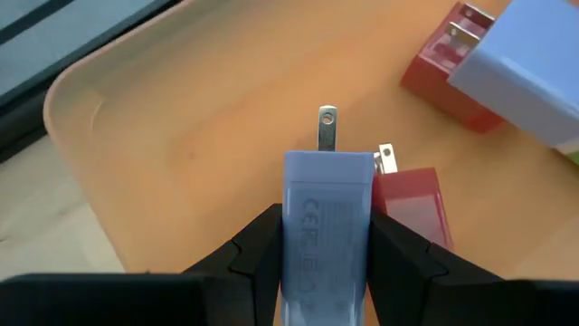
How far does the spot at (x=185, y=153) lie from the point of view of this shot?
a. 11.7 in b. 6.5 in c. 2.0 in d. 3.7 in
b.
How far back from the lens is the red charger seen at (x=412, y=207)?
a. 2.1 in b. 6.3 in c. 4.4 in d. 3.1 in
c.
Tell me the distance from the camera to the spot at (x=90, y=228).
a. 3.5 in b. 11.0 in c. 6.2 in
c.
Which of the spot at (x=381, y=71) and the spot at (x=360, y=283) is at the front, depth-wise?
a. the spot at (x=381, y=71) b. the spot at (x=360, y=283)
b.
